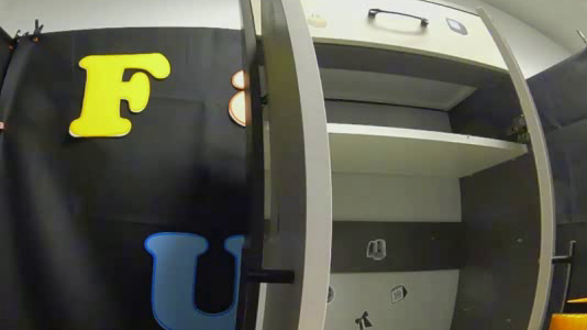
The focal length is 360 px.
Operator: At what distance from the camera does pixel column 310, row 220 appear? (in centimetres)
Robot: 19.9 cm
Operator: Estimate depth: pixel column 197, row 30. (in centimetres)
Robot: 93.1 cm
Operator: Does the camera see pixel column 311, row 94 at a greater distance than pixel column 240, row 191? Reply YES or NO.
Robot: NO
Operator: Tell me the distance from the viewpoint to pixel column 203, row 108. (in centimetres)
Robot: 84.2 cm
